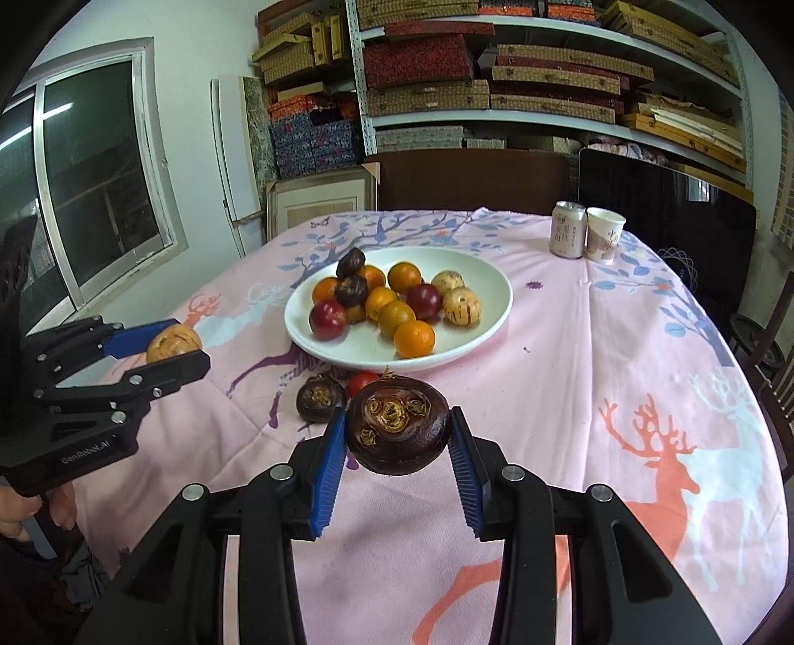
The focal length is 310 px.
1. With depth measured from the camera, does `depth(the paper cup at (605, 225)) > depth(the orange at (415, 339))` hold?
yes
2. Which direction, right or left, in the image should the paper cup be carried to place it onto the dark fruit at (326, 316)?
left
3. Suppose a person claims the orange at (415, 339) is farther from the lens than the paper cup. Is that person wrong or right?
wrong
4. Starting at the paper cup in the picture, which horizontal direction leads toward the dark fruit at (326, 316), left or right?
left
